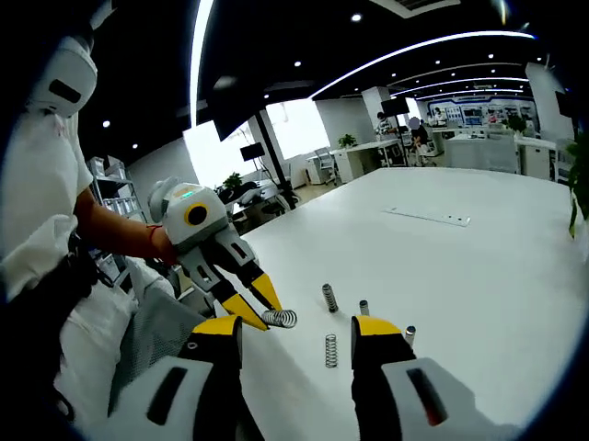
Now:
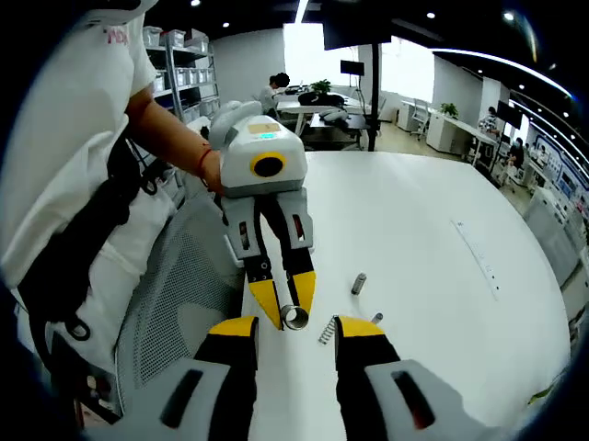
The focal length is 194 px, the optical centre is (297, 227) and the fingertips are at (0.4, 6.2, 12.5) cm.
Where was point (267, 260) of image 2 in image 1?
[227, 282]
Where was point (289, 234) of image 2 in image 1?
[235, 258]
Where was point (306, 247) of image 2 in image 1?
[251, 260]
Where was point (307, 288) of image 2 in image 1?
[267, 286]
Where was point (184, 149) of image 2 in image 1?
[133, 232]
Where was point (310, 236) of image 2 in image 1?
[251, 252]
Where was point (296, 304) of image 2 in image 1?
[270, 306]
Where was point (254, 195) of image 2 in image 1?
[198, 243]
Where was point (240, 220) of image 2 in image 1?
[196, 265]
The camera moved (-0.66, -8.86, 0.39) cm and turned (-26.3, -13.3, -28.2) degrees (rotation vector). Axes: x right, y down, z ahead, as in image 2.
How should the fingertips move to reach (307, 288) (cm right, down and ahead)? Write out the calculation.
Same point in image 1: (267, 286)
Lens distortion: small
With the camera's turn undone = (267, 286) rotated by (26.3, 13.3, 28.2) degrees = (310, 188)
Parallax in y = 188 - 288 = -100 px
Pixels from centre = 188 - 227 = -39 px
Depth = (focal length * move down - pixels from centre * move ahead) / parallax = (194 * (-8.86) - (-39) * 0.39) / (-100) = (-1718.84 - (-15.21)) / (-100) = -1703.63 / (-100) = 17.0 cm
Right of the camera: about 0.9 cm
Down from the camera: about 5.5 cm
Offset = (right, down, depth) - fingertips = (0.9, 5.5, 17.0) - (0.4, 6.2, 12.5) = (0.5, -0.7, 4.5) cm
Would closing now pinch that exact spot? no
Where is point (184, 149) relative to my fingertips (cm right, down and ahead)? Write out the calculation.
Same point in image 1: (133, 232)
Lens distortion: too large to triangulate
Depth: about 22.5 cm
Right of the camera: about -16.0 cm
Down from the camera: about -11.2 cm
Offset = (right, down, depth) - fingertips = (-16.0, -11.2, 22.5) - (0.4, 6.2, 12.5) = (-16.4, -17.4, 10.0) cm
Would closing now pinch that exact spot? no
